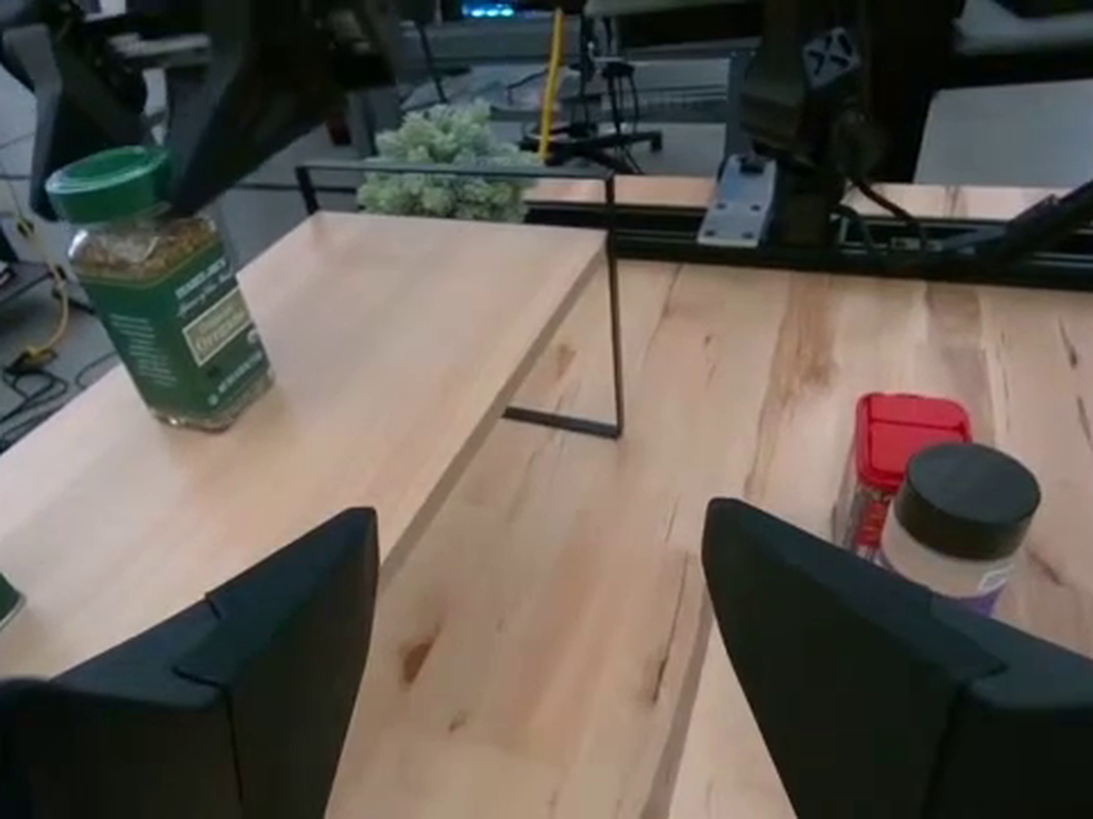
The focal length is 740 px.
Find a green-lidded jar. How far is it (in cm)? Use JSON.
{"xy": [149, 262], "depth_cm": 26.1}
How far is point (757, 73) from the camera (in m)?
0.541
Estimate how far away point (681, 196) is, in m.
0.739
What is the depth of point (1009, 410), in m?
0.457
